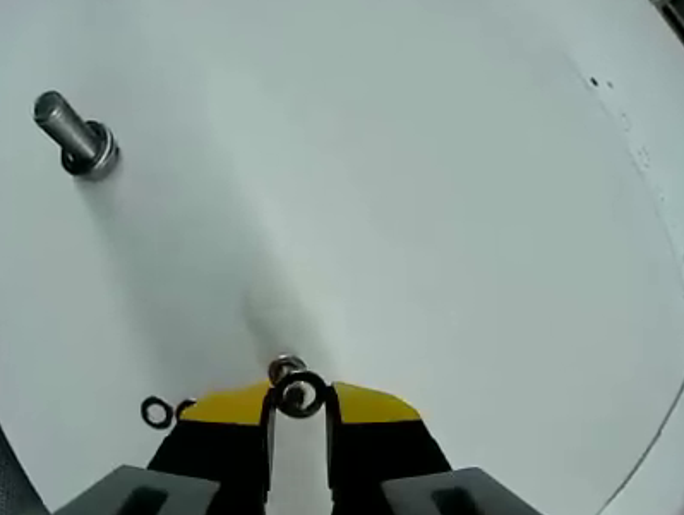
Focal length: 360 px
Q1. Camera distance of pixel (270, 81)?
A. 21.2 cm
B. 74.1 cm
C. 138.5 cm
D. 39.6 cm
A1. A. 21.2 cm

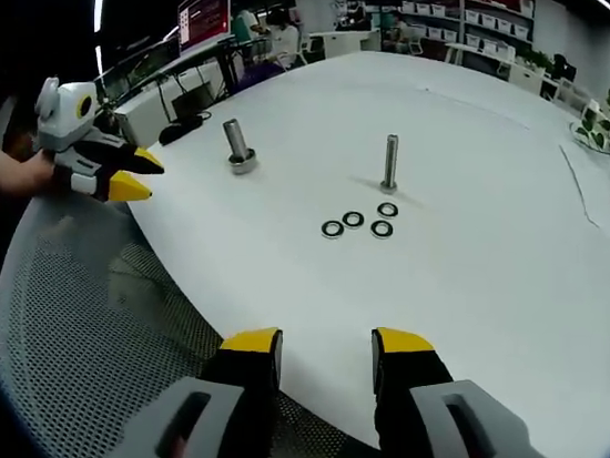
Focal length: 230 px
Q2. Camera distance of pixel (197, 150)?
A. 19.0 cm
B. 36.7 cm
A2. B. 36.7 cm

